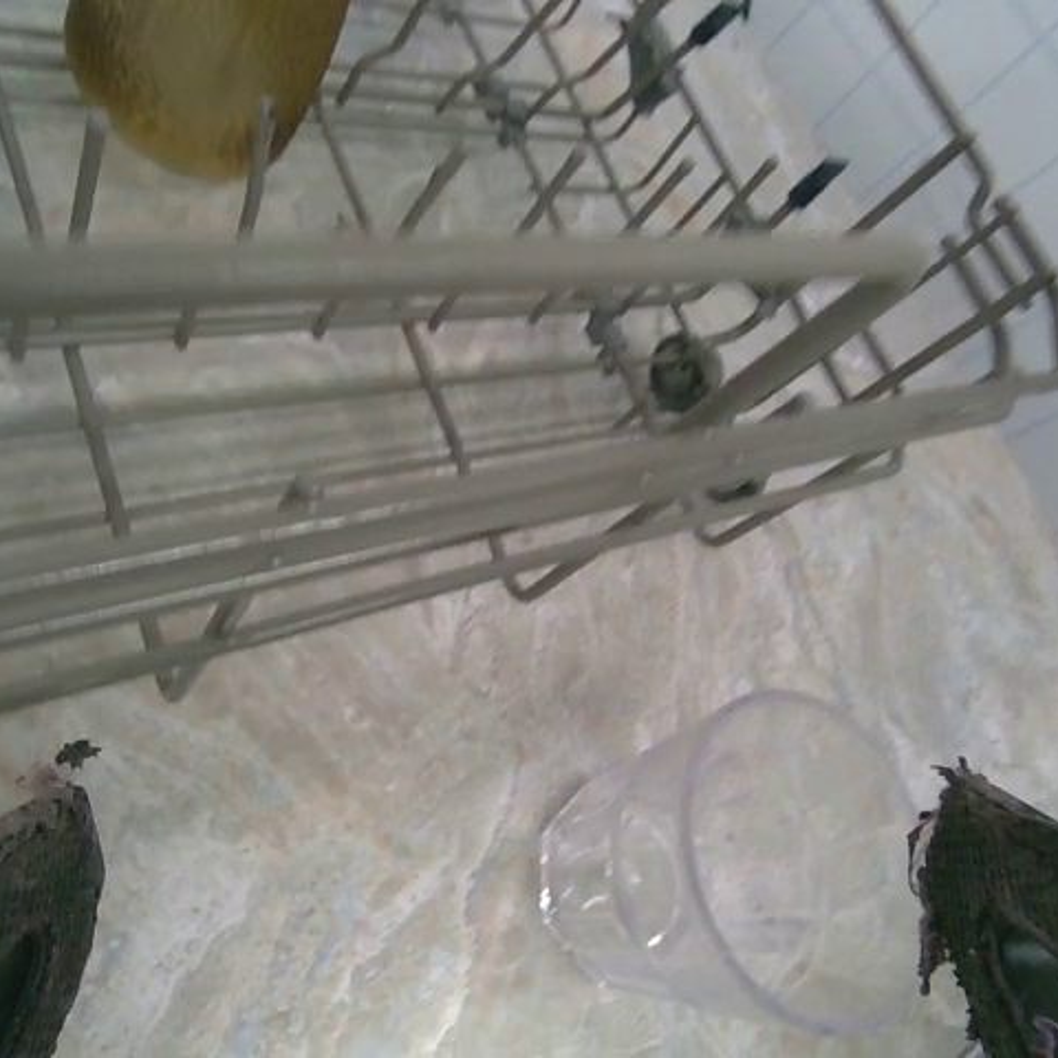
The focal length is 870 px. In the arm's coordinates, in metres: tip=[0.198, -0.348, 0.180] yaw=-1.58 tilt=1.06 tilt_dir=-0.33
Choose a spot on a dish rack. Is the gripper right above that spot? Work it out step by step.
Dish rack: pixel (554, 351)
Spot straight below the gripper: (204, 926)
Gap right in the picture: about 0.111 m
Gap up in the picture: about 0.232 m
Picture right, in the arm's axes = (cos(yaw), sin(yaw)) = (cos(-1.58), sin(-1.58)) = (-0.009, -1.000)
Picture up, in the arm's axes = (-sin(yaw), cos(yaw)) = (1.000, -0.009)
Move = gap right * picture right + gap up * picture up = 0.111 * (-0.009, -1.000) + 0.232 * (1.000, -0.009) = (0.231, -0.113) m
Target = tip + move = (0.198, -0.348) + (0.231, -0.113) = (0.429, -0.461) m
Distance to move = sqrt(0.231^2 + (-0.113)^2) = 0.257 m
Lined up (within 0.02 m)? 0.257 >= 0.02, so no
